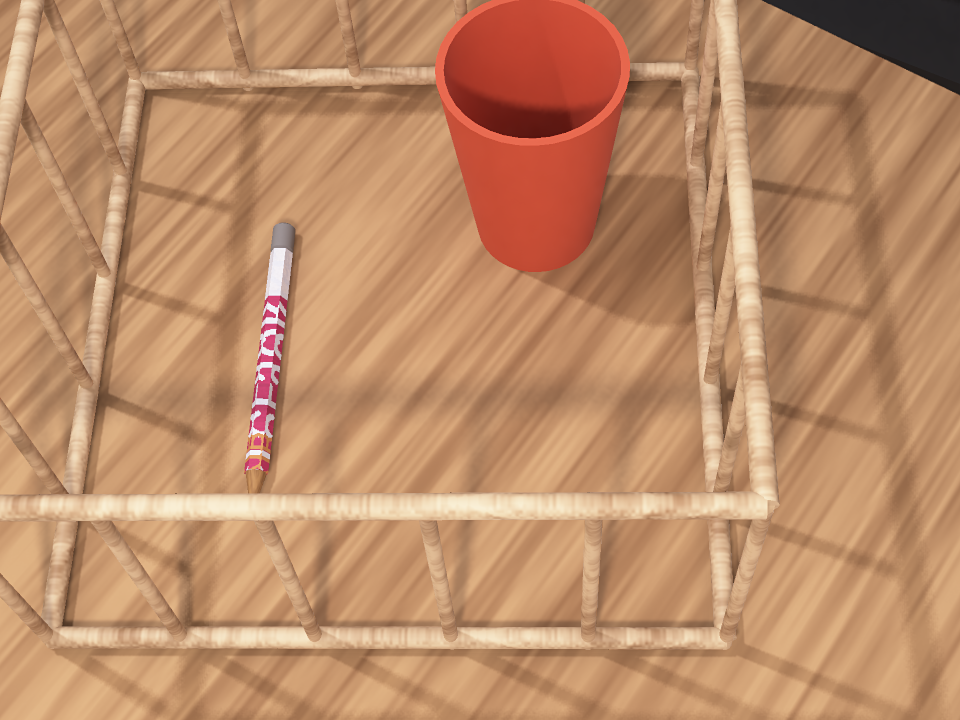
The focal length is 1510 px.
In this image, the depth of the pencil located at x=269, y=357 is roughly 56.5 centimeters.
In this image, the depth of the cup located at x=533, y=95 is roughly 56.8 centimeters.
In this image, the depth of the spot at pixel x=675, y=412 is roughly 55.5 centimeters.
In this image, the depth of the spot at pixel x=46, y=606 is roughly 52.2 centimeters.
